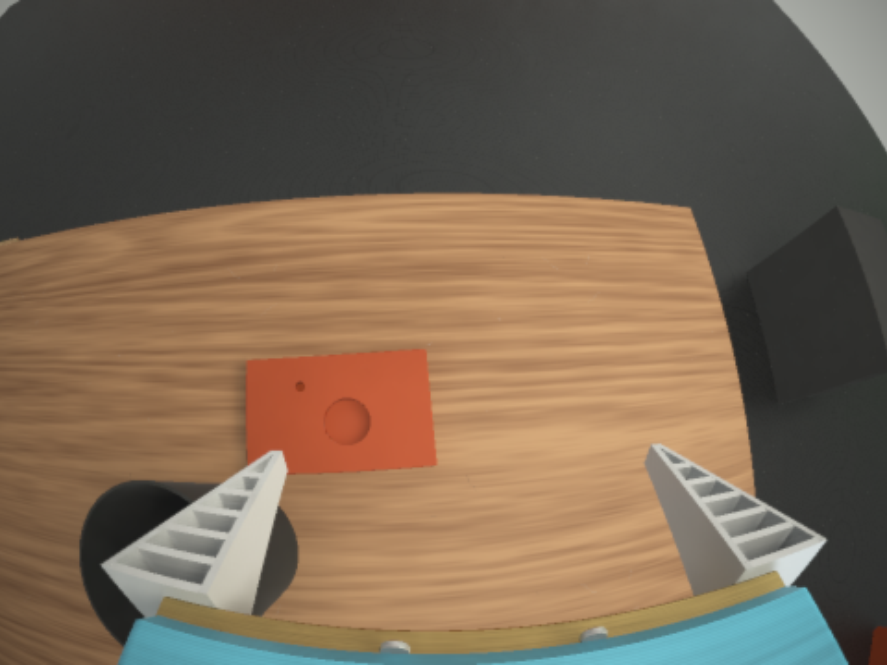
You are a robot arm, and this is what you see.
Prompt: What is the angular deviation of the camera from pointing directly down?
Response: 19°.

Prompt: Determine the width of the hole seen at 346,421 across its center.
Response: 3 cm.

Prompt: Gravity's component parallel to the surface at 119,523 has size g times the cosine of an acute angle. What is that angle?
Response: 1°.

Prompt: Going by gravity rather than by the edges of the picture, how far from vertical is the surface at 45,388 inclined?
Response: 90°.

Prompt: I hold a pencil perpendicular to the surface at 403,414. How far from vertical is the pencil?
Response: 0°.

